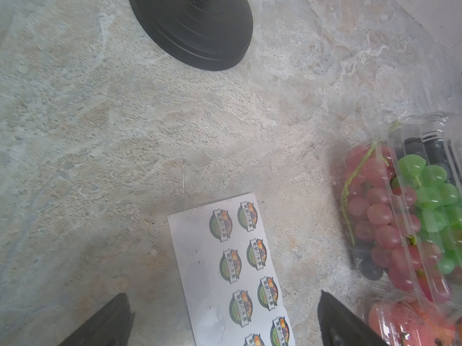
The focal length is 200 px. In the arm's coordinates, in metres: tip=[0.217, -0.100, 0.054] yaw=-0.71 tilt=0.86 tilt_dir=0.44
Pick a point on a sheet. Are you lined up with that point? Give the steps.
Sheet: pixel (226, 269)
Going straight down, the gripper lands at: (195, 284)
Gap right in the image ≈ 0.023 m
Gap up in the image ≈ 0.008 m
Image right, in the arm's axes = (cos(yaw), sin(yaw)) = (cos(-0.71), sin(-0.71)) = (0.758, -0.652)
Image up, in the arm's axes = (-sin(yaw), cos(yaw)) = (0.652, 0.758)
Move = gap right × image right + gap up × image up = 0.023 × (0.758, -0.652) + 0.008 × (0.652, 0.758) = (0.023, -0.009) m
Target = tip + move = (0.217, -0.100) + (0.023, -0.009) = (0.240, -0.109) m
Distance to move = √(0.023² + (-0.009)²) = 0.025 m
Lined up (within 0.02 m)? 0.025 ≥ 0.02, so no
